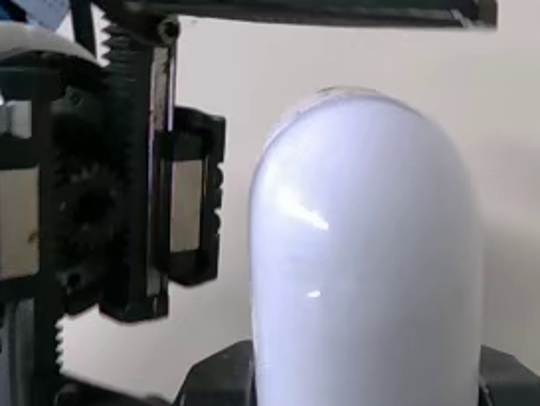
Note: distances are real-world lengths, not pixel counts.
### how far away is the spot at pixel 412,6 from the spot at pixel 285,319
Around 4.5 centimeters.

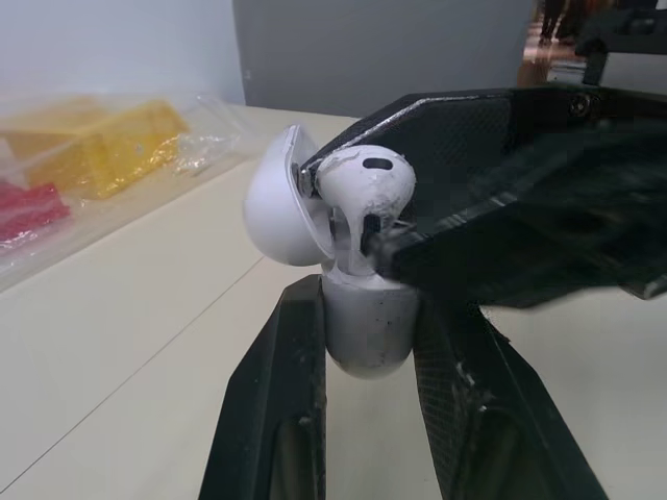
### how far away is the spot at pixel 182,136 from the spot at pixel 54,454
Around 38.1 centimeters.

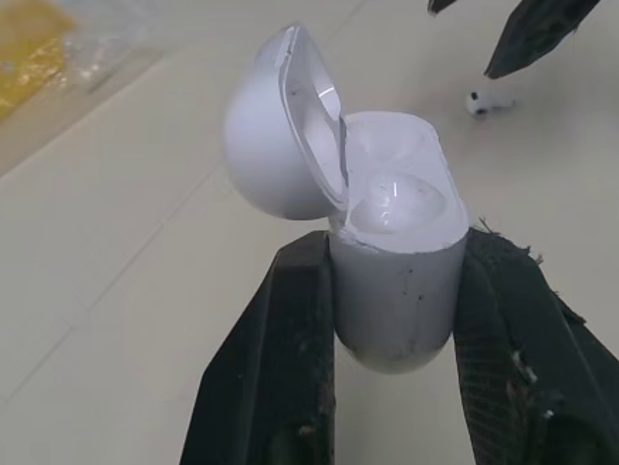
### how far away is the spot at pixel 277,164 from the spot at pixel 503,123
Around 27.0 centimeters.

